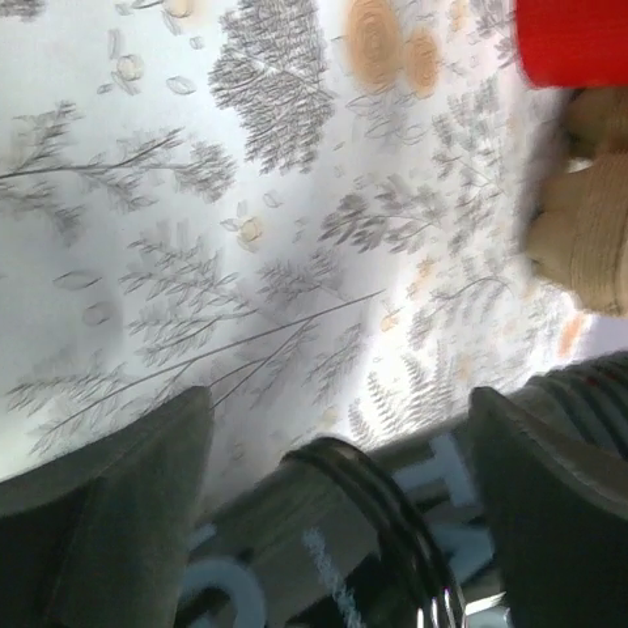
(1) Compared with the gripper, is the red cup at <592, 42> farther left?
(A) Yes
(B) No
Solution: B
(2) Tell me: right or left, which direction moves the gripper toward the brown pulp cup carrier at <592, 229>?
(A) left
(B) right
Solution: B
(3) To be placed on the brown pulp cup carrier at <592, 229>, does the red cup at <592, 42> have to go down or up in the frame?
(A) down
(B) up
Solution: A
